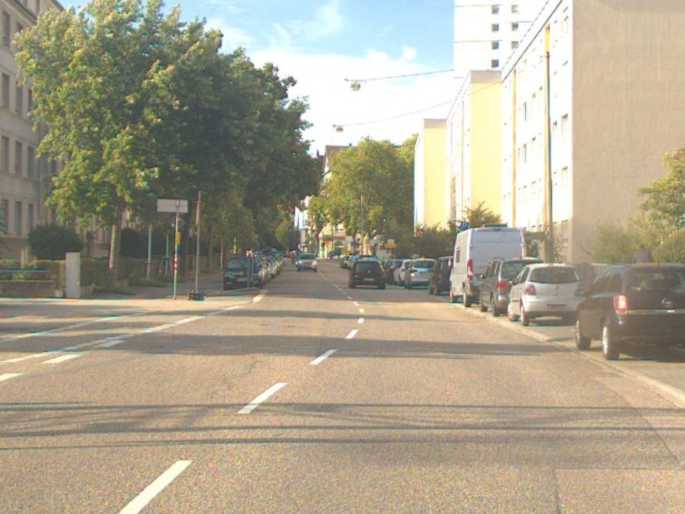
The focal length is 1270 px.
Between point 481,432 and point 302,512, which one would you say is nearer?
point 302,512

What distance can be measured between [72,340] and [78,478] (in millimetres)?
14826

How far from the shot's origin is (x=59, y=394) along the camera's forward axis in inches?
578

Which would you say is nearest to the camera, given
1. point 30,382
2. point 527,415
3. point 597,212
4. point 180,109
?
point 527,415

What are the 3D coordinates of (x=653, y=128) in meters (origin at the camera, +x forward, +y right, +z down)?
(65.75, 16.40, -6.46)

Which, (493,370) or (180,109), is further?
(180,109)

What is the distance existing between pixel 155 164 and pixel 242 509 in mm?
39474

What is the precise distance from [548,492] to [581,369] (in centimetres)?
1021

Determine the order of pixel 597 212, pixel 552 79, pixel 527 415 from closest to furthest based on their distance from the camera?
pixel 527 415
pixel 597 212
pixel 552 79

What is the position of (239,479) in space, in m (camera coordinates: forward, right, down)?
(8.57, -0.68, 1.41)

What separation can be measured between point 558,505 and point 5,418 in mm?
6677

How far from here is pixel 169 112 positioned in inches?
1854

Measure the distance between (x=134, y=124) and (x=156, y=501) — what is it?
132 feet

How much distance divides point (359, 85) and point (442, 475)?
1961 inches

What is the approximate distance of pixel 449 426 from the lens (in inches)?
447

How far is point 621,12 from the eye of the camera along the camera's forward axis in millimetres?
65837

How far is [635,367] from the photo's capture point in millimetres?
18652

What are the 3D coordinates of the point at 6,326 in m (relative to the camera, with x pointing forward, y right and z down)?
(29.18, -7.45, 1.46)

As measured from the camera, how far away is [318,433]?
10.9 metres

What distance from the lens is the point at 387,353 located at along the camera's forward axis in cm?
2076

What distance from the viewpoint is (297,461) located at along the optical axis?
937 centimetres

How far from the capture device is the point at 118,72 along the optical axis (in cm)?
4825

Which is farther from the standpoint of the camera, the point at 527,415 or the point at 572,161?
the point at 572,161
